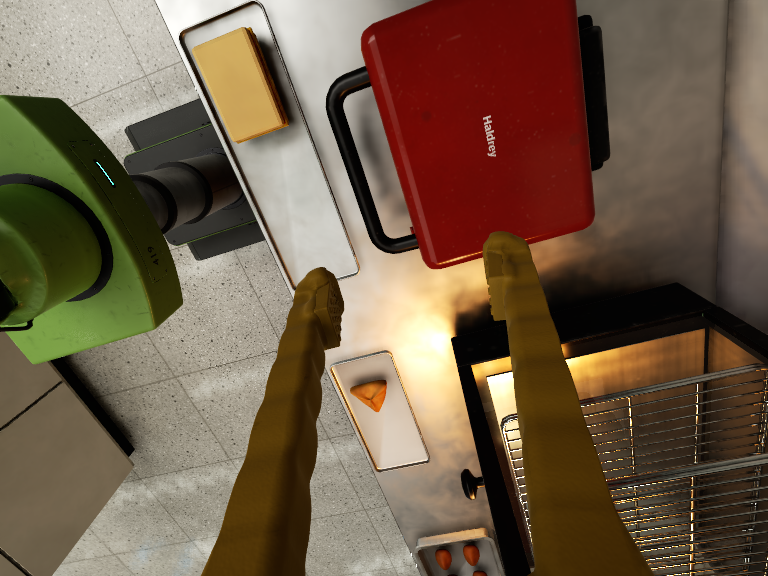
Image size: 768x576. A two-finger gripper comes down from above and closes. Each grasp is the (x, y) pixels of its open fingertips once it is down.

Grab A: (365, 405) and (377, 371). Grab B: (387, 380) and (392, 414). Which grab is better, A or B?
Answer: A

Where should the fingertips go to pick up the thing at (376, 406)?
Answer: [[348, 390], [391, 385]]

